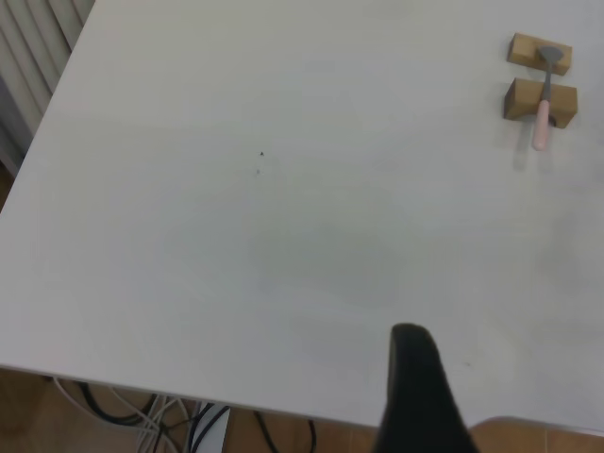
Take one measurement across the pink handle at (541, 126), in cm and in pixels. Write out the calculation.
Physical size ≈ 4.9 cm
Endpoints: (538, 150), (546, 100)
Size in the image = √((546 - 538)² + (150 - 100)²) = 51 px
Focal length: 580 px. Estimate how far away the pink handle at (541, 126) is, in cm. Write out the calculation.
Distance from the camera = focal length · physical size / size in the image = 580 · 4.9 / 51 = 55.7 cm
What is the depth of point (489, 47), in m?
0.63
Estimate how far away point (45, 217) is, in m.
0.52
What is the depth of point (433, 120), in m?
0.58
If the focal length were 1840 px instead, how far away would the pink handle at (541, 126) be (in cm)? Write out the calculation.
Distance from the camera = focal length · physical size / size in the image = 1840 · 4.9 / 51 = 176.8 cm
